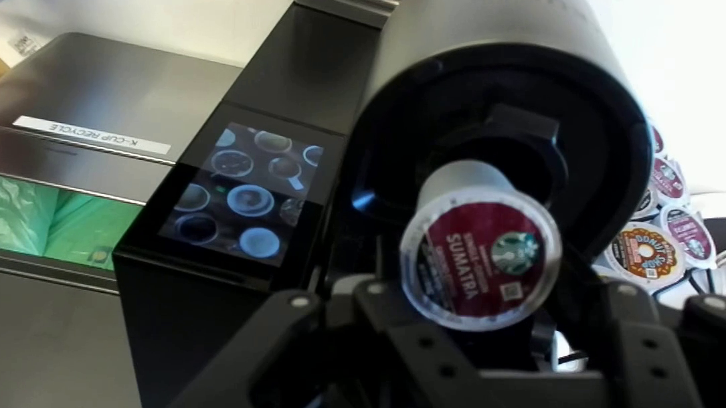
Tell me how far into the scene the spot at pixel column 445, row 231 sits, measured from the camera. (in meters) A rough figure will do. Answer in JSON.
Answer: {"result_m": 0.14}
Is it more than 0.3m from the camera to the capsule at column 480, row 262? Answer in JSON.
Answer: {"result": false}
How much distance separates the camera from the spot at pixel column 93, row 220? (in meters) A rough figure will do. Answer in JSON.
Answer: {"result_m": 0.47}
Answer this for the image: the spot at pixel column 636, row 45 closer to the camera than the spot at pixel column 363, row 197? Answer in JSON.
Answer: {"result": false}
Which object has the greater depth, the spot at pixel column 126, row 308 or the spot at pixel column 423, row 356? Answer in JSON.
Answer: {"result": "spot at pixel column 126, row 308"}
